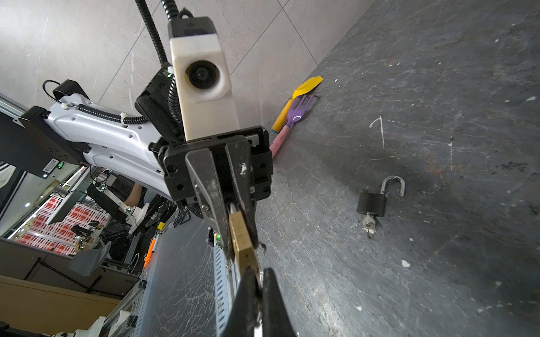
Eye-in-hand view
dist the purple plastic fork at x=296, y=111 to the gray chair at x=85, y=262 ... 303.2 cm
